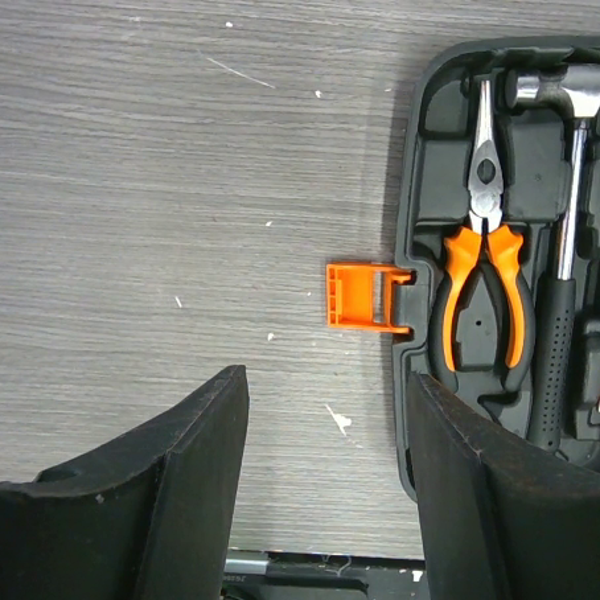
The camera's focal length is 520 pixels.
If the gripper moved a little to the left in this view, would it get closer to the orange-handled pliers near (484,218)? Answer: no
Would the hammer near (578,89) have to move leftward in the picture to reach its centre? Answer: yes
If grasping right here misses the hammer near (578,89), should the retry be further to the left or right in the camera view? Answer: right
Measuring x from the photo's centre, increasing to the left, is the orange-handled pliers near (484,218)'s horizontal error positive or negative? Answer: negative
For a loop over y counting down from height-1 in top-left-origin pixel coordinates, which is reached first, the orange-handled pliers near (484,218) or the hammer near (578,89)? Answer: the orange-handled pliers
